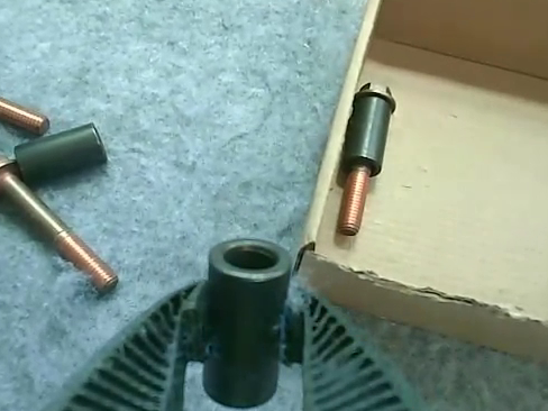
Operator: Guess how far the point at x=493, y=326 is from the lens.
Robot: 17.7 cm
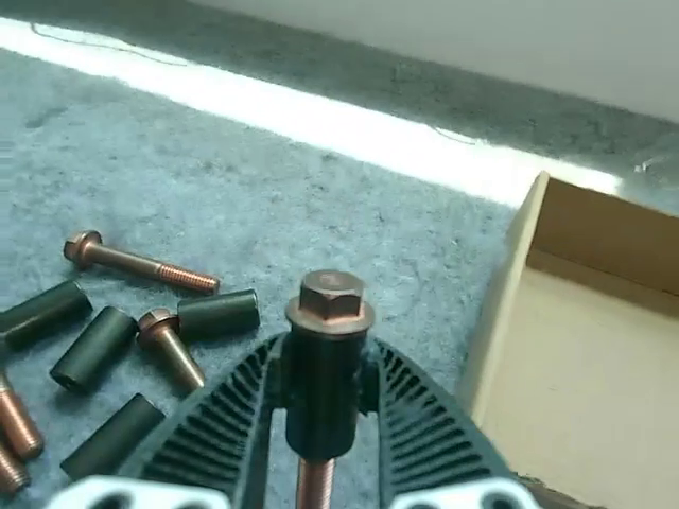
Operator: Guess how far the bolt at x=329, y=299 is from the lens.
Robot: 10.5 cm
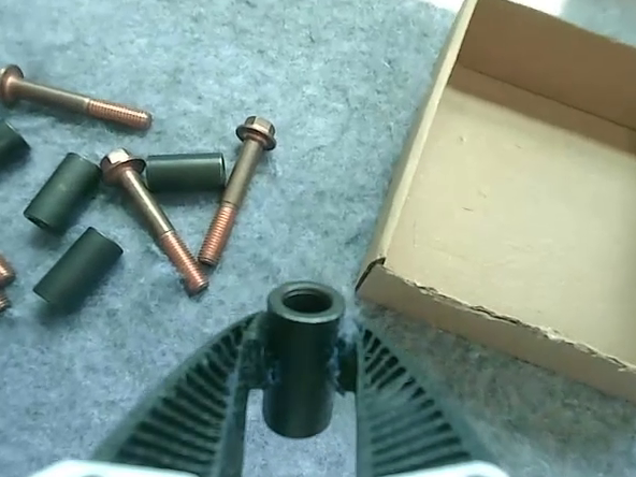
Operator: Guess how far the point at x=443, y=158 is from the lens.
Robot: 25.4 cm
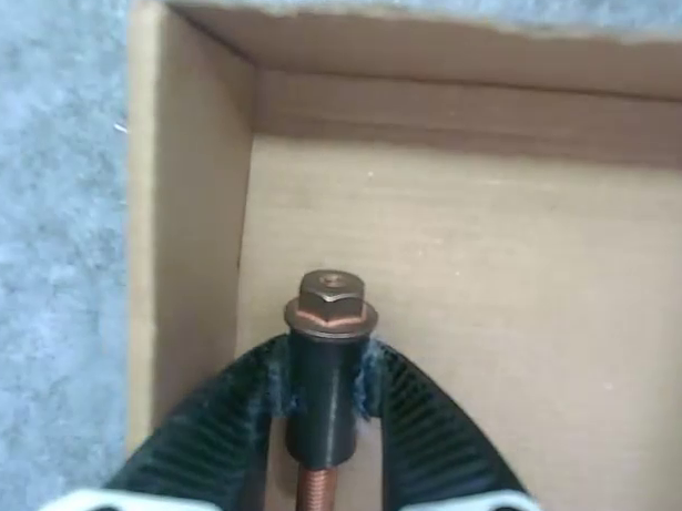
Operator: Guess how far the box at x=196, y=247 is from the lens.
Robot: 9.7 cm
